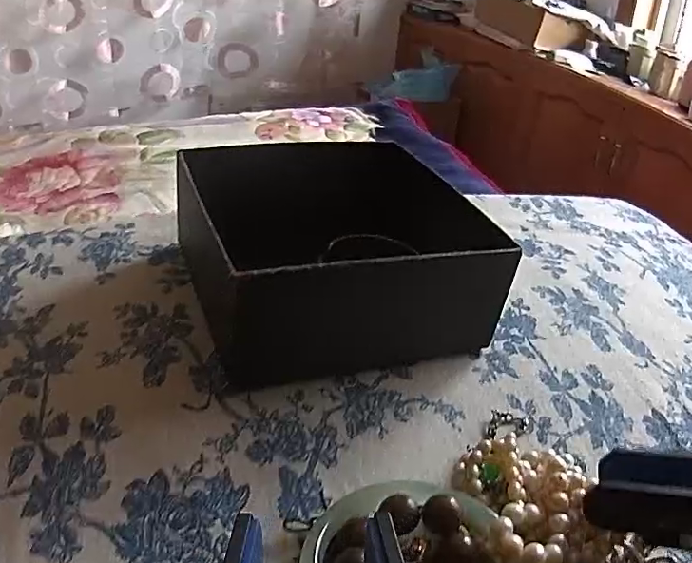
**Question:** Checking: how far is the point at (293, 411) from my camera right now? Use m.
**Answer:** 0.227 meters

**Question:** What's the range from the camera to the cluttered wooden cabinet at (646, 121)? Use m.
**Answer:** 1.342 meters

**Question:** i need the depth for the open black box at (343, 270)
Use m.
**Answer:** 0.215 meters

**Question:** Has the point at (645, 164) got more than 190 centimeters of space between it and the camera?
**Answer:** no

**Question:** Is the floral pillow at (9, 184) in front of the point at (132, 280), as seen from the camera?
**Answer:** no

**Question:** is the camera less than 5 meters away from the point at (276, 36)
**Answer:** yes

